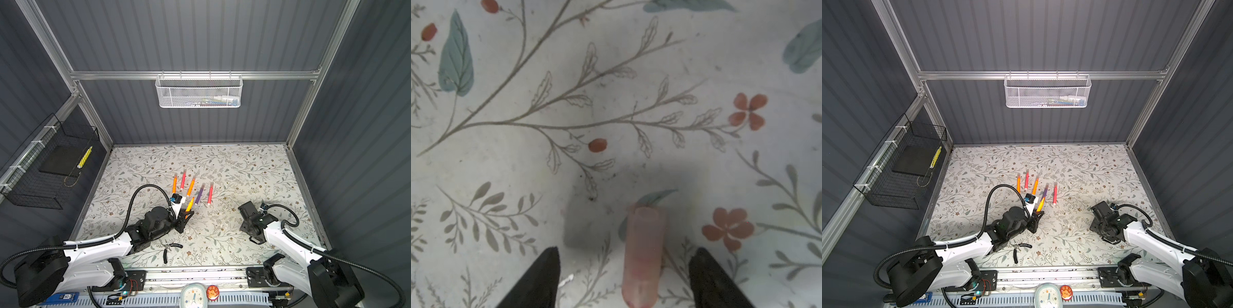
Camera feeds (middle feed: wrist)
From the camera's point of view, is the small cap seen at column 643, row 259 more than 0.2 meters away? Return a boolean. false
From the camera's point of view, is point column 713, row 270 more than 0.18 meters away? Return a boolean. false
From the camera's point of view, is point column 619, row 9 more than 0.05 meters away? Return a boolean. true
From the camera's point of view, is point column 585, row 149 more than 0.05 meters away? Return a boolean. true
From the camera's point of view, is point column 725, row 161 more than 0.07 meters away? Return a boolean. true
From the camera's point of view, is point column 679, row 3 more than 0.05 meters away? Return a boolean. true
